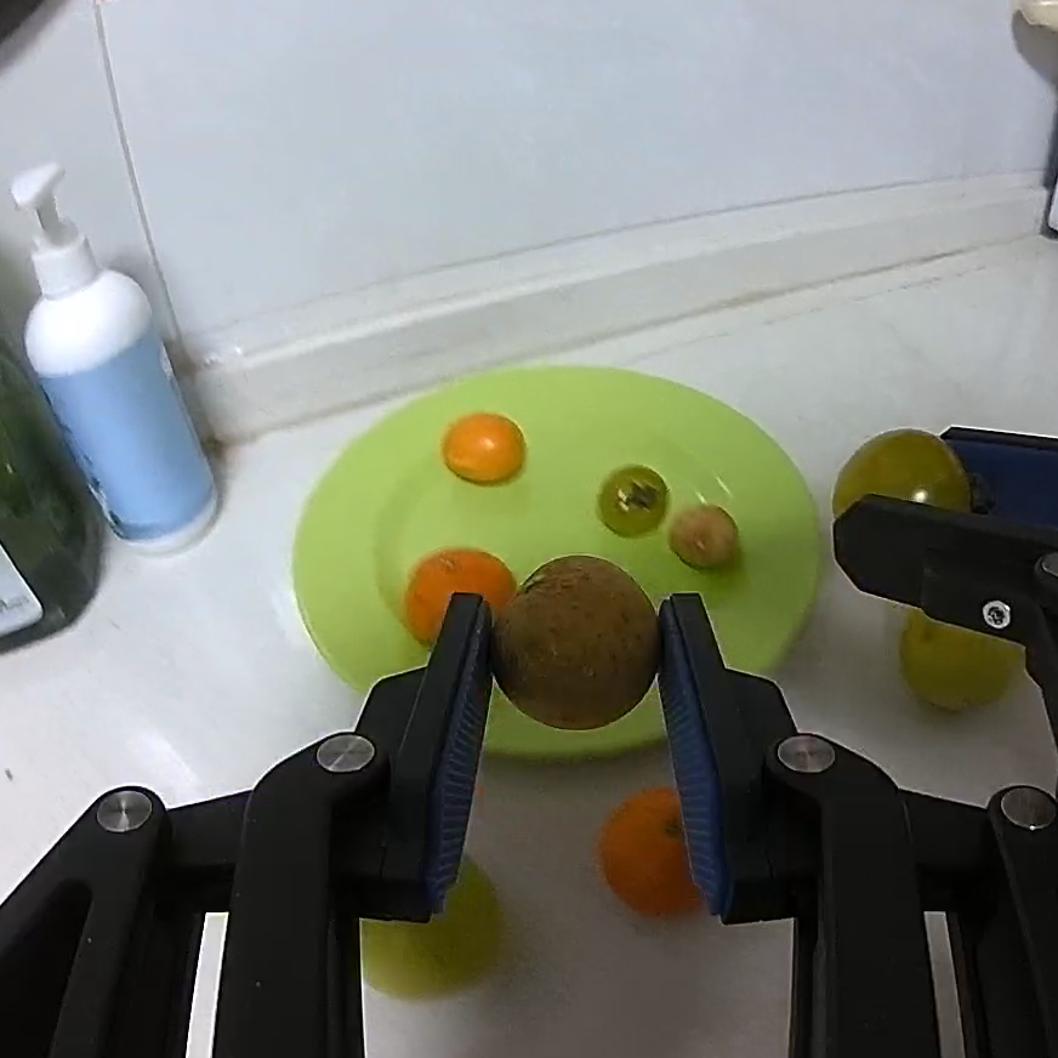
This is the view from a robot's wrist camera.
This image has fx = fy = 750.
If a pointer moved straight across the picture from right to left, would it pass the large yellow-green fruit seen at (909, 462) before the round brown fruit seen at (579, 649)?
yes
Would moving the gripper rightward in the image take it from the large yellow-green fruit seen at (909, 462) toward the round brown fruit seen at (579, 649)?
no
